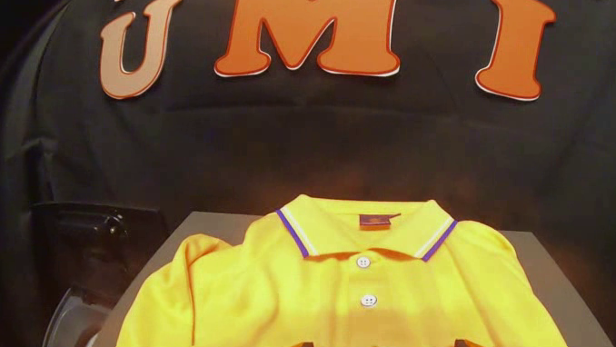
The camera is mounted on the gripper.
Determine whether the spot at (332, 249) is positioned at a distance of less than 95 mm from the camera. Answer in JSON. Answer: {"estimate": false}
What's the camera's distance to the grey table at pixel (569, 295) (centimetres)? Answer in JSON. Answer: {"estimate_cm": 16.3}
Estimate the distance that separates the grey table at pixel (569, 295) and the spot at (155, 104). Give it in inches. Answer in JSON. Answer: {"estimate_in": 33.4}
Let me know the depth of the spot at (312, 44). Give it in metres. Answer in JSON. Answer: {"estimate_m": 0.539}
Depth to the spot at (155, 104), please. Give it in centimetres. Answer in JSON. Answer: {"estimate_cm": 65.6}
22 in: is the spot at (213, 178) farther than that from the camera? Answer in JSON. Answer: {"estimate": true}
